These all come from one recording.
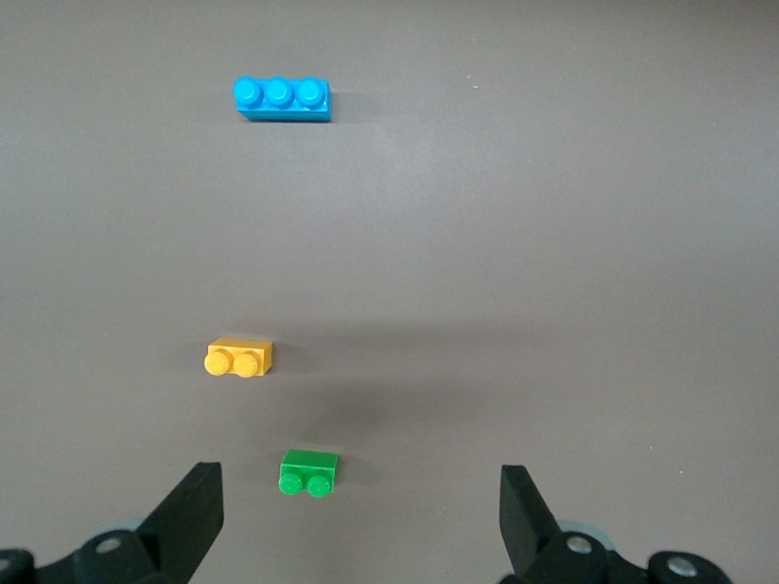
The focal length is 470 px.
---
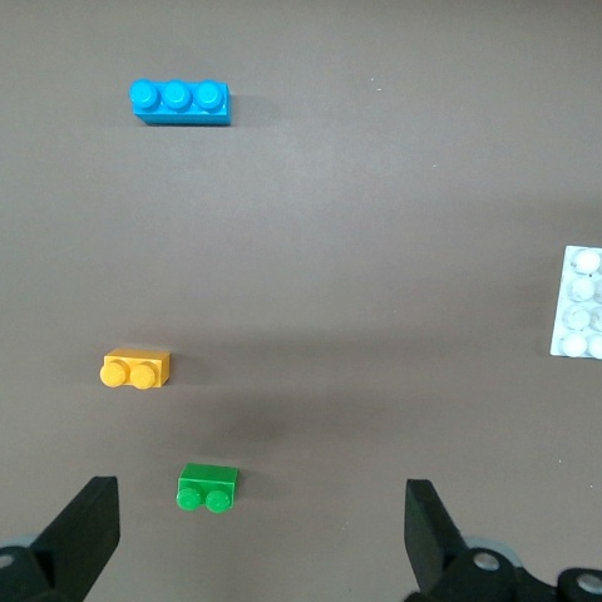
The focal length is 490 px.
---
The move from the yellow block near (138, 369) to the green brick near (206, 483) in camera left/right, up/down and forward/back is 2.5 inches to the right, 5.2 inches down and 1.3 inches forward.
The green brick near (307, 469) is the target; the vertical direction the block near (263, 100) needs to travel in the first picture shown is down.
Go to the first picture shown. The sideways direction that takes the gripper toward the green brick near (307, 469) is left.
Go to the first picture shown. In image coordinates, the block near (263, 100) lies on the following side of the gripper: left.
